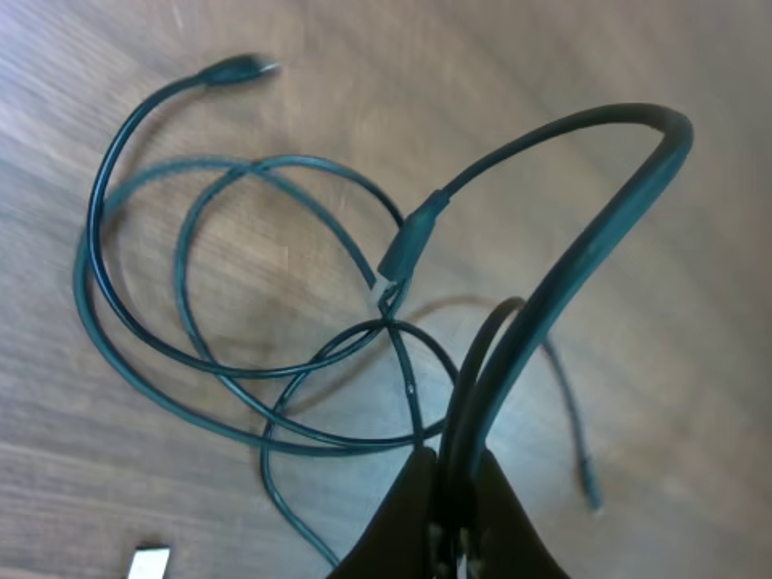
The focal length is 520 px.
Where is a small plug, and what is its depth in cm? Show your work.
Position in the image: (242, 66)
Edge pixels: (203, 81), (269, 59)
Span in pixels = sqrt((269 - 203)^2 + (81 - 59)^2) = 70 px
Real span ≈ 2.6 cm
Depth = focal length * real span / span in pixels = 520 * 2.6 / 70 = 19.3 cm
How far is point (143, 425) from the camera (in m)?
0.191
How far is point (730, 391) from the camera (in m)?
0.445
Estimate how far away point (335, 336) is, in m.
0.231
